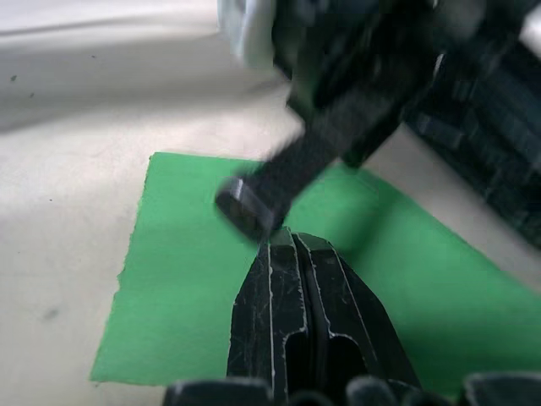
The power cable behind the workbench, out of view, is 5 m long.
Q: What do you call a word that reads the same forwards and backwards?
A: A palindrome
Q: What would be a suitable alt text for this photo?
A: A black gripper points toward a green sheet on a pale surface, with a blurry dark mechanical arm nearby.
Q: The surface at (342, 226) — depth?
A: 10.6cm
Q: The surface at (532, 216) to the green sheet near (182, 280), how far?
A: 10.0cm
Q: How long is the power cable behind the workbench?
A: 5 m
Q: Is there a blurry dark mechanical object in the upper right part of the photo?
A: Yes, a blurry dark mechanical object is there.
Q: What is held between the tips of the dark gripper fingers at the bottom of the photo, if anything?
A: Nothing that can be seen
